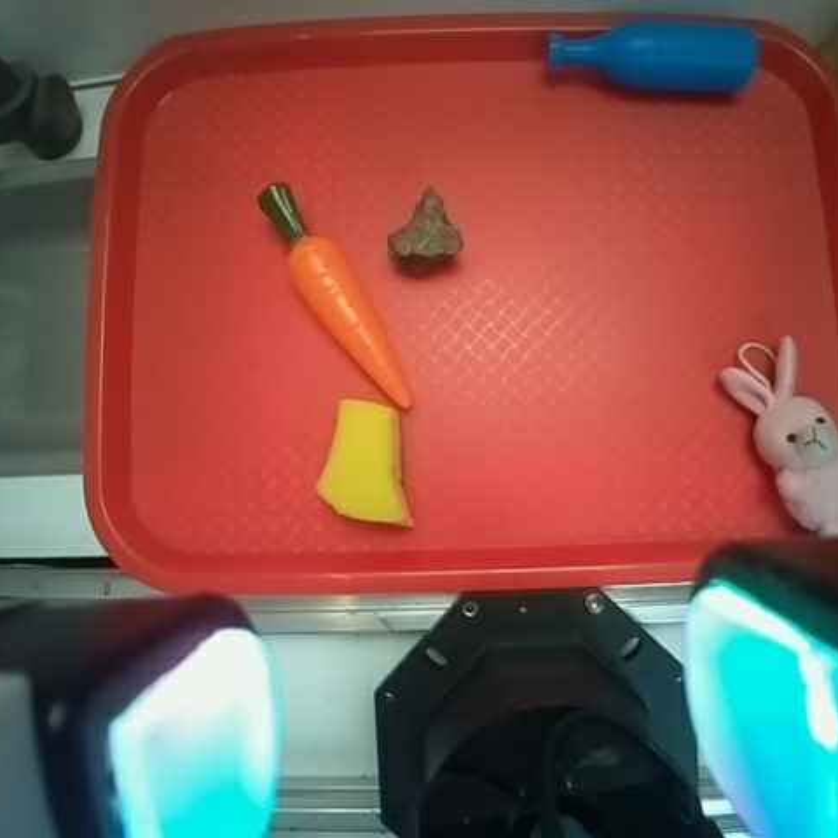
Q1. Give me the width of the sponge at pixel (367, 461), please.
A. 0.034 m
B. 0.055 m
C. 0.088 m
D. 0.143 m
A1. A.

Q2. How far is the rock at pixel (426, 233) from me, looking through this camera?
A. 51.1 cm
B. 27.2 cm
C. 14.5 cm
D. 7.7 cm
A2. B.

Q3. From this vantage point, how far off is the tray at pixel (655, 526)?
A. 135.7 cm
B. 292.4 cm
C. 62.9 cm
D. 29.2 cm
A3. D.

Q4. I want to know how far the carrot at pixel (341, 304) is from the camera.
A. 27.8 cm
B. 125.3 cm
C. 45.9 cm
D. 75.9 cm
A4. A.

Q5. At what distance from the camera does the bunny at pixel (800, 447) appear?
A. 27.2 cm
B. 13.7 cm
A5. A.

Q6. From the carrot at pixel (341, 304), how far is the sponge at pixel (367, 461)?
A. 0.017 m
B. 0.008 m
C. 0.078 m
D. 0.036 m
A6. C.

